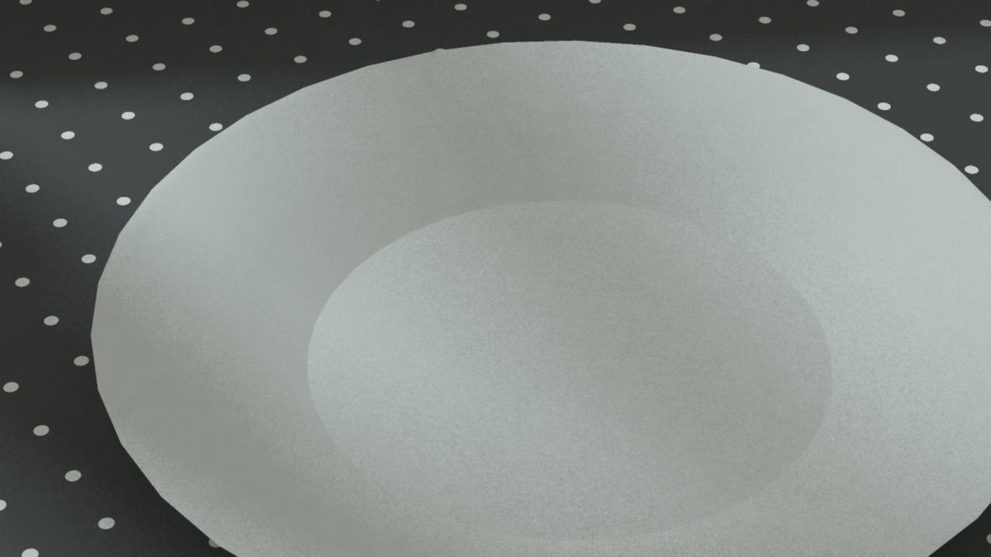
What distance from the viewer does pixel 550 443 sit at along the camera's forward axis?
374mm

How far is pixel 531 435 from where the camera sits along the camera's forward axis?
0.375 metres

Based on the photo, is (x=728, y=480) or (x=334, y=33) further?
(x=334, y=33)

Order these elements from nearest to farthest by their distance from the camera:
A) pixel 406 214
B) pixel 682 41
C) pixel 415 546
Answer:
pixel 415 546 < pixel 406 214 < pixel 682 41

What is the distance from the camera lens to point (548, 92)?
17.32 inches

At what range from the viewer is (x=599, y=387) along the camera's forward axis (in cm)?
38.5

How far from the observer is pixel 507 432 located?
1.233 feet

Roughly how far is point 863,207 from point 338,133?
10.1cm

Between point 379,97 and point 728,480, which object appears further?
point 379,97

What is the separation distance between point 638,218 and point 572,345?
40 millimetres

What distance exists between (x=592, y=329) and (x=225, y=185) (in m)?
0.074

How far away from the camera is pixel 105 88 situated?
0.466 meters

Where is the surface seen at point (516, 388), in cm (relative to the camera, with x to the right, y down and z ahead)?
(0.4, 1.9, 38.5)

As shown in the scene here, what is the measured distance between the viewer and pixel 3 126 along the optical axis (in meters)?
0.455

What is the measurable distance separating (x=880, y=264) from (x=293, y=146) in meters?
0.113

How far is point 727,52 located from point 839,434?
5.08 inches

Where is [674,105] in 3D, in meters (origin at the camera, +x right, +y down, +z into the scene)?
(0.035, -0.034, 0.437)

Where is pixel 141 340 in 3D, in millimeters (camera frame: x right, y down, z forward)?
(-60, 10, 377)

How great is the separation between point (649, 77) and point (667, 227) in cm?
3.6

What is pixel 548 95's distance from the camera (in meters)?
0.440

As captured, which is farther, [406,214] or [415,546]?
[406,214]

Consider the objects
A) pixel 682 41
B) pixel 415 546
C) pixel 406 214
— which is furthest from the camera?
pixel 682 41

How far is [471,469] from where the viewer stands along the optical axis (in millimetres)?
369
